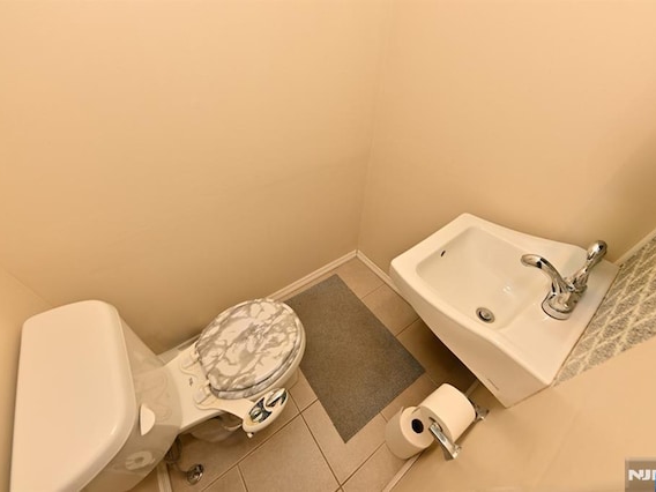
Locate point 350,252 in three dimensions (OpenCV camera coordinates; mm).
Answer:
(149, 40, 1735)

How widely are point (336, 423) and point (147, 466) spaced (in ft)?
2.27

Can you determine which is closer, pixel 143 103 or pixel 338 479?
pixel 143 103

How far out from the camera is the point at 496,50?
2.37ft

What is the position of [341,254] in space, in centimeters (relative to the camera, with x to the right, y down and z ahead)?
(9, 5, 169)

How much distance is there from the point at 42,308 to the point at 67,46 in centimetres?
69

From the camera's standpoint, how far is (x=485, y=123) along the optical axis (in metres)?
0.82

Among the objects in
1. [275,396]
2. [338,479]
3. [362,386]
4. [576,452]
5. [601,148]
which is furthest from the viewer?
[362,386]

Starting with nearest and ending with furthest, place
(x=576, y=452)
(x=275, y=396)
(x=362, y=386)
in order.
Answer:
(x=576, y=452), (x=275, y=396), (x=362, y=386)

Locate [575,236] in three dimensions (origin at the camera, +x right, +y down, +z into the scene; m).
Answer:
(0.74, -0.03, 0.78)

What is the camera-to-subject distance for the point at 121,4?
1.86ft

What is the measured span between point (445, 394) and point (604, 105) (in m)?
0.79

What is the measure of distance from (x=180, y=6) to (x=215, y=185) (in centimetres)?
47

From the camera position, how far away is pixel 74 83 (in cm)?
59

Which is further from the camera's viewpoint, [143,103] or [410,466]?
[410,466]

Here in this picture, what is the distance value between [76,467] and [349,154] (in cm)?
124

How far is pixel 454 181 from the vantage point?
3.25 feet

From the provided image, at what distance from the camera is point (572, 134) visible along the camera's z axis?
0.67 m

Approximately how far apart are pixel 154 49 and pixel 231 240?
65 cm

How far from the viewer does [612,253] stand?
2.44 feet

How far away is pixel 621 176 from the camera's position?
65 centimetres

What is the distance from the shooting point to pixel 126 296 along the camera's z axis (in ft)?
3.05

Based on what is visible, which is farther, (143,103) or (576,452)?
(143,103)
